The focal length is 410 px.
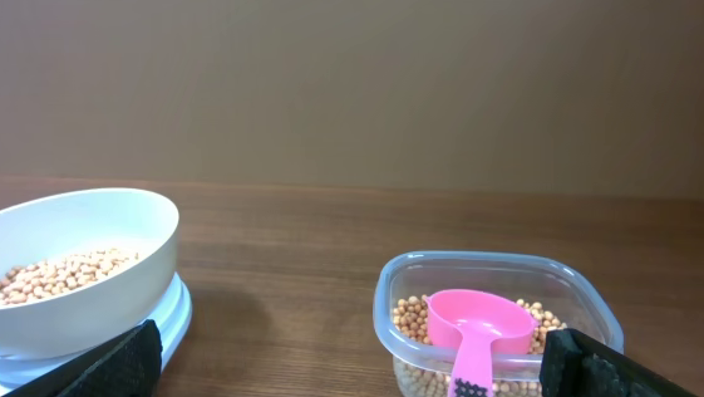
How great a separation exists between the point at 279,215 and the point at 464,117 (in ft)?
0.963

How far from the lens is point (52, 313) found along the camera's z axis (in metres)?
0.246

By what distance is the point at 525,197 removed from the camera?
60.5cm

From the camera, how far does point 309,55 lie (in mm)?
556

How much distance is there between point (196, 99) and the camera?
59.8cm

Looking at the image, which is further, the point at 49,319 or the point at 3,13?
the point at 3,13

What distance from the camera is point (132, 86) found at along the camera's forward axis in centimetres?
59.7

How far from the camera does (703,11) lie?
491mm

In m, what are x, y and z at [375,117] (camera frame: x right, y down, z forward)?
(0.035, -0.117, 0.586)

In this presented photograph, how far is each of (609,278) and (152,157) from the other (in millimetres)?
647

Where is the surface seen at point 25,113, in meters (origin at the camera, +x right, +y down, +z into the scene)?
(-0.504, -0.131, 0.631)

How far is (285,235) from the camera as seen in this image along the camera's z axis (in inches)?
19.92

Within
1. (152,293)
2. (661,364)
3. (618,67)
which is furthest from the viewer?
(618,67)

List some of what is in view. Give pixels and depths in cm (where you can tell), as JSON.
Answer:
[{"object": "pink scoop", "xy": [474, 337], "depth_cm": 25.0}, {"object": "white bowl", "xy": [68, 268], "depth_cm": 33.6}, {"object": "clear tub", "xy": [589, 302]}]

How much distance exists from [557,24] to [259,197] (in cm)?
46.6

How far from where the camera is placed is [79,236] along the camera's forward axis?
37.5 cm

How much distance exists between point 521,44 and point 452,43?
90mm

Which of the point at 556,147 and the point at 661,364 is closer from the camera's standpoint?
the point at 661,364
